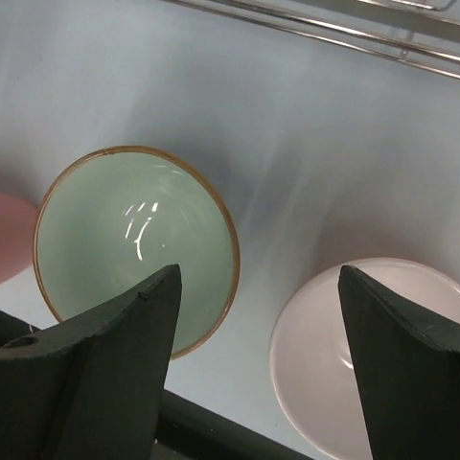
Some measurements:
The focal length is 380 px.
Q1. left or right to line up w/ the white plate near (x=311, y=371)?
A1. From the hand's current position, the white plate near (x=311, y=371) is to the right.

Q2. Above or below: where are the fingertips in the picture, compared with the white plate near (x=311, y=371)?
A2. In the picture, the fingertips are above the white plate near (x=311, y=371).

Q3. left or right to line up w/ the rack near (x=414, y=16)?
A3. From the hand's current position, the rack near (x=414, y=16) is to the right.

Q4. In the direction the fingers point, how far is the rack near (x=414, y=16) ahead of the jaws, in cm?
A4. The forward offset of the rack near (x=414, y=16) from the gripper's fingertips along the approach axis is 15.8 centimeters.

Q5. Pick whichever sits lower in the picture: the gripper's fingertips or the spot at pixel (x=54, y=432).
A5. The spot at pixel (x=54, y=432) is lower in the picture.

